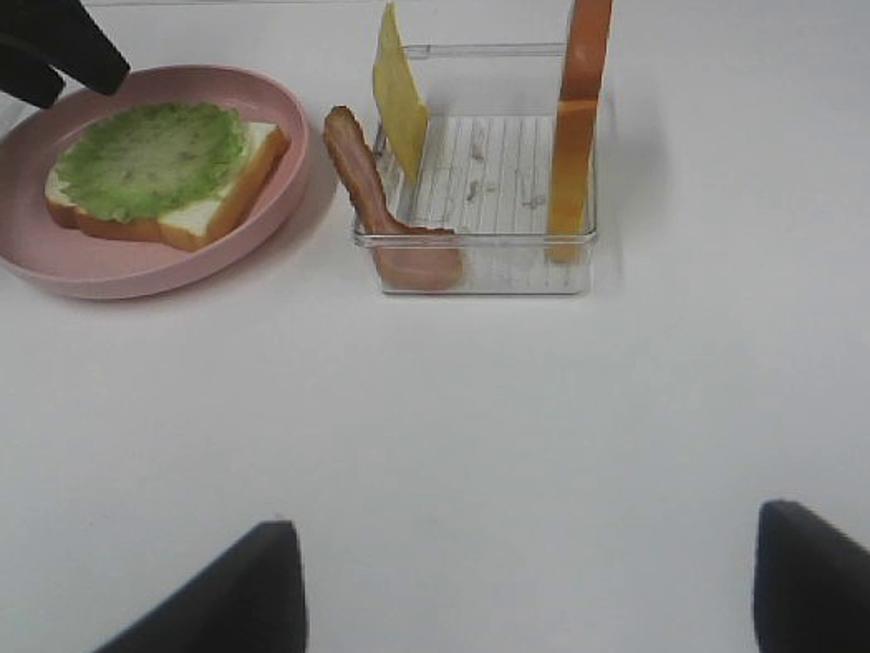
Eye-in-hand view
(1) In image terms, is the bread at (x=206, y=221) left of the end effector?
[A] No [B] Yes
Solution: B
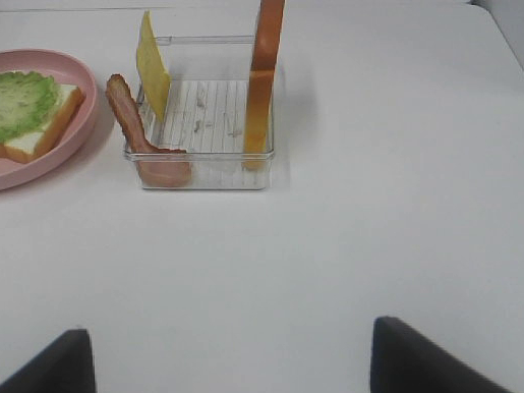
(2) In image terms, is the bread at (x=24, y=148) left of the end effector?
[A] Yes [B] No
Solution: A
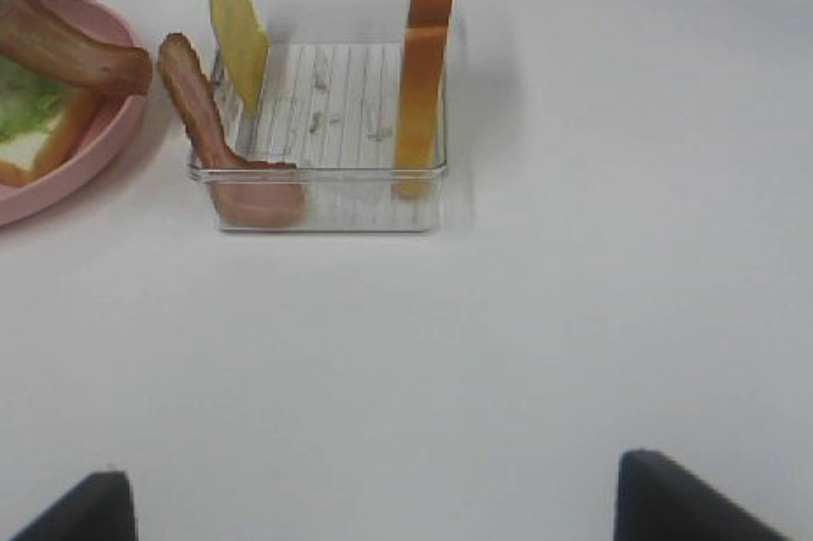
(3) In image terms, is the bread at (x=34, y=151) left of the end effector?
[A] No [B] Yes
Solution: B
